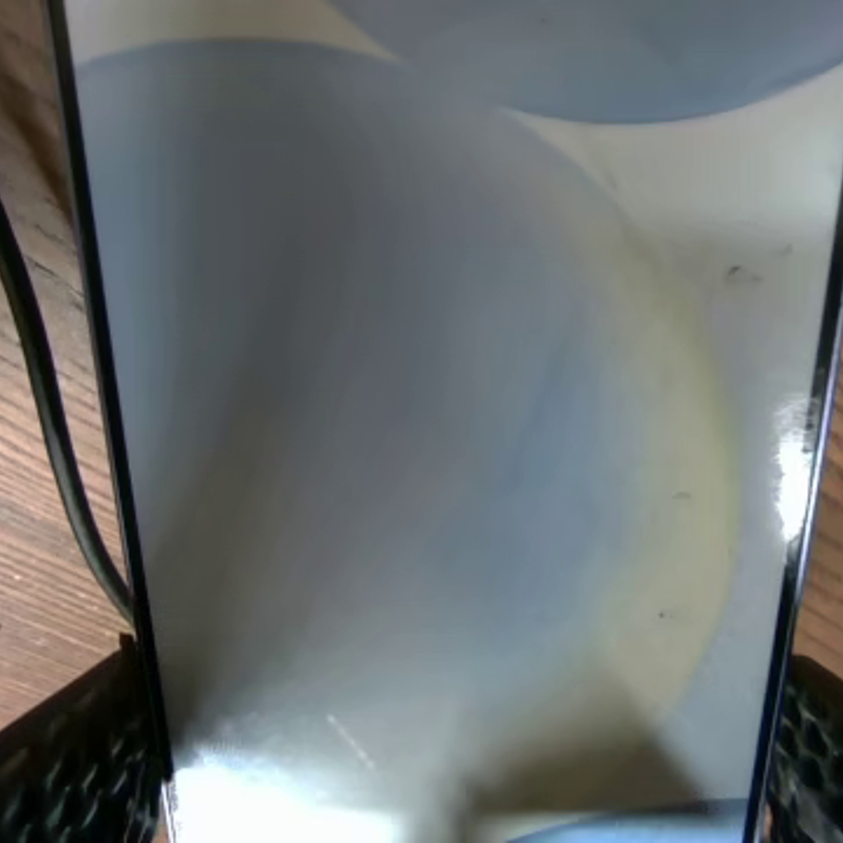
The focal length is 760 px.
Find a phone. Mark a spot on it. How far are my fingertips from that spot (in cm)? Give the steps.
Where the fingertips would meet: pixel (460, 692), depth: about 9.5 cm
Phone: pixel (469, 221), depth: about 7.2 cm
Ahead = object depth - fingertip depth = 7.2 - 9.5 = -2.3 cm
Right of the fingertips: about 0.1 cm
Down from the fingertips: about -5.3 cm
Total distance = sqrt(ahead^2 + right^2 + down^2) = sqrt((-2.3)^2 + 0.1^2 + (-5.3)^2) = 5.8 cm
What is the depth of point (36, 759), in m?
0.07
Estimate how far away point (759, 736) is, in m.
0.09
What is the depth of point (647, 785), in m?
0.09
